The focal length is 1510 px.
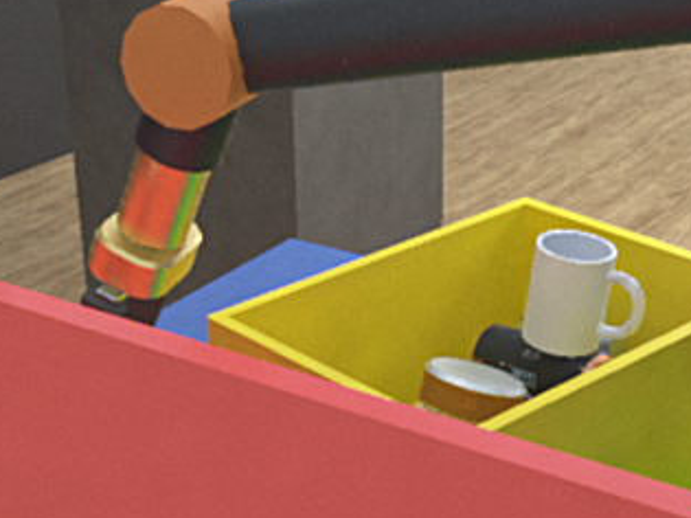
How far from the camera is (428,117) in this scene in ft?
9.514

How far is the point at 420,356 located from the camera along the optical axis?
1467 millimetres

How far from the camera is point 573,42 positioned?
2.575 feet

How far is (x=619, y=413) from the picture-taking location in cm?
119.9

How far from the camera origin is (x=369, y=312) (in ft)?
4.596

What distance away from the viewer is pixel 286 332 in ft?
4.379

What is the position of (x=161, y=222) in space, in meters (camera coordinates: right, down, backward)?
(-0.117, -0.023, -0.948)

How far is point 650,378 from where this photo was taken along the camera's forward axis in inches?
47.81

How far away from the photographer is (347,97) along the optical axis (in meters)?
2.650

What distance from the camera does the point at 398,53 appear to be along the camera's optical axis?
2.710ft
